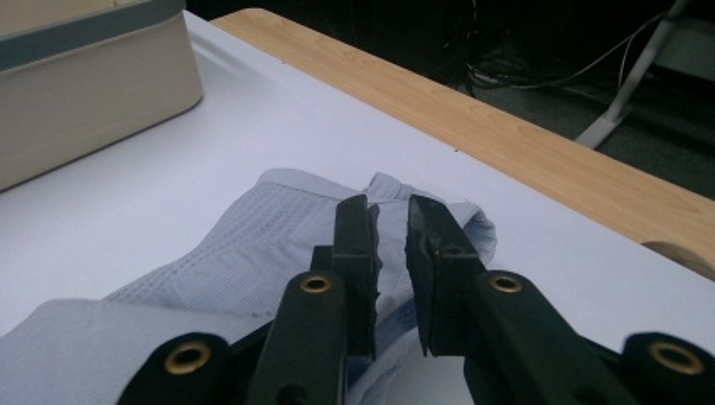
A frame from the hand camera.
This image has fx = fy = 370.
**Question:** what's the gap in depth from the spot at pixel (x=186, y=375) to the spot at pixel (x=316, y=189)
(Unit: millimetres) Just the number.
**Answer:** 178

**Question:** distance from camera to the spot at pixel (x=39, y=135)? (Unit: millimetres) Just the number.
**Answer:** 239

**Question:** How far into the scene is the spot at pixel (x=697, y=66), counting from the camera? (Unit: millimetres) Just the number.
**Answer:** 1143

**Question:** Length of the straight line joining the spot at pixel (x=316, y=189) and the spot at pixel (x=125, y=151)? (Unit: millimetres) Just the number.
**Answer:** 157

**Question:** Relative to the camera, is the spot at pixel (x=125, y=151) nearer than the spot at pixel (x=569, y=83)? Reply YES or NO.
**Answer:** YES

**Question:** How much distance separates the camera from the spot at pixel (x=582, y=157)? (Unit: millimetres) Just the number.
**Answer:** 292

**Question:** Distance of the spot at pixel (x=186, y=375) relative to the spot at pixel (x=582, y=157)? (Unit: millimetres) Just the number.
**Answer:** 322

